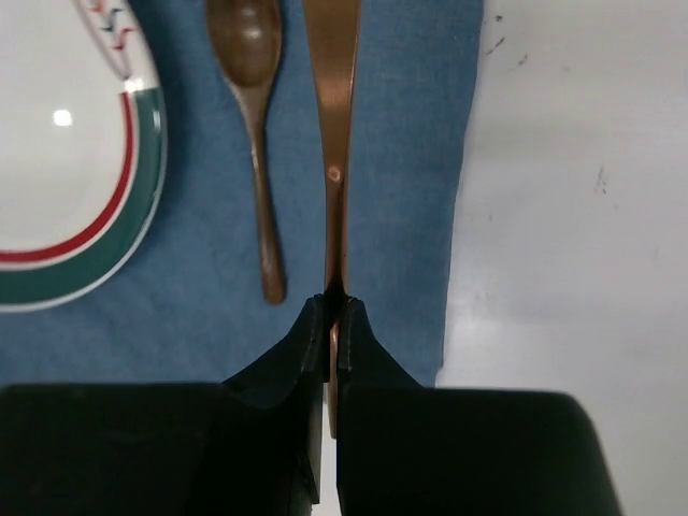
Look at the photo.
- What depth does the camera see the plate at pixel (65, 161) at? Roughly is fine.
- 207 mm
- Tell me the distance from the viewpoint to the spoon at pixel (256, 118). Roughly is fine.
- 198 mm
- As seen in the photo, which lies farther from the camera: the copper knife at pixel (335, 129) or the spot at (459, 216)?
- the spot at (459, 216)
- Estimate the real-world distance between the copper knife at pixel (335, 129) and the spoon at pixel (256, 118). Roughly is fine.
- 99 mm
- What is the true 3D distance from the plate at pixel (65, 161) to the spot at (275, 377)? Roughly is fine.
- 193 mm
- How far back from the lens is the spot at (41, 318)? Roughly is fine.
- 239 mm
